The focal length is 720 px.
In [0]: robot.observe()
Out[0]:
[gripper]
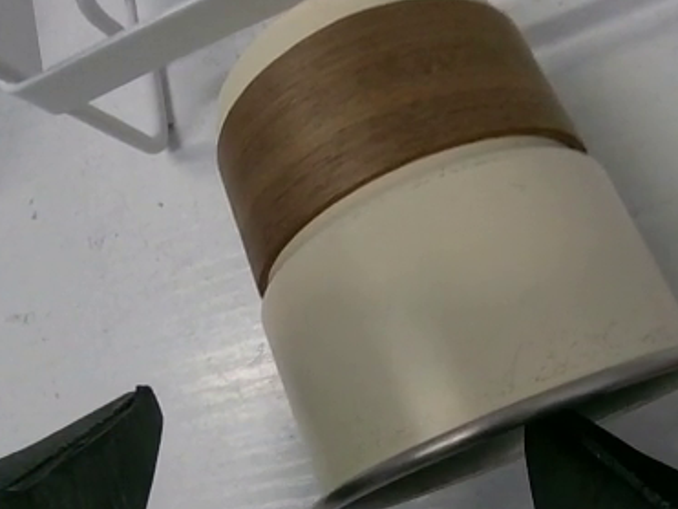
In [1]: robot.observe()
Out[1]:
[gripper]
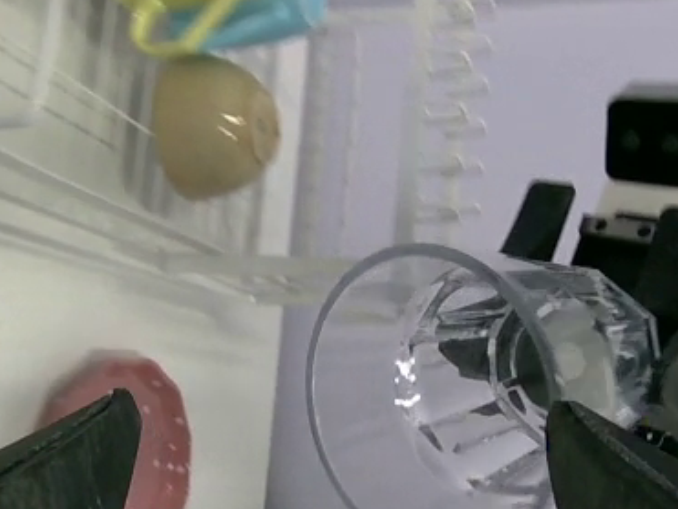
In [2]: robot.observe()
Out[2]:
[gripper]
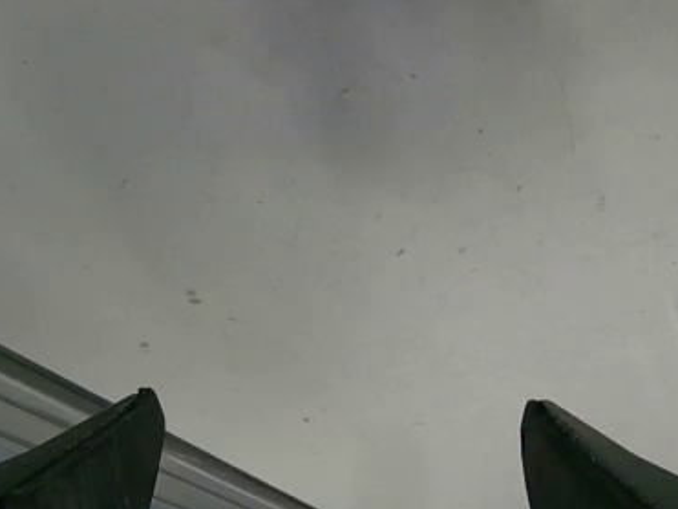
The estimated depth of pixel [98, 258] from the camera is 264 millimeters.
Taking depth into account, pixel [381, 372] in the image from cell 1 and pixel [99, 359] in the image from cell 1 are 390 millimeters apart.
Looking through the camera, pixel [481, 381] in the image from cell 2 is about 361 millimeters away.
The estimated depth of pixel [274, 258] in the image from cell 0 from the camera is 122 millimeters.
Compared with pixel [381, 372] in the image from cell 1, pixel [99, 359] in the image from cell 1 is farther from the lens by 335 millimeters.
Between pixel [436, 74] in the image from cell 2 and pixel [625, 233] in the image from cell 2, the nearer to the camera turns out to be pixel [436, 74] in the image from cell 2.
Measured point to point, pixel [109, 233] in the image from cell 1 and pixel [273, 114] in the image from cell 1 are 163 millimeters apart.
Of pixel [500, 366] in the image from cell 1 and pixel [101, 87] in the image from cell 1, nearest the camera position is pixel [500, 366] in the image from cell 1.
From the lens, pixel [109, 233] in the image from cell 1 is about 561 millimeters away.
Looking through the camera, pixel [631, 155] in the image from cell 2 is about 248 millimeters away.
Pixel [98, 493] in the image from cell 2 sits 114 millimeters from the camera.
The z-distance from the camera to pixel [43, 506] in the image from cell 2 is 95 millimeters.
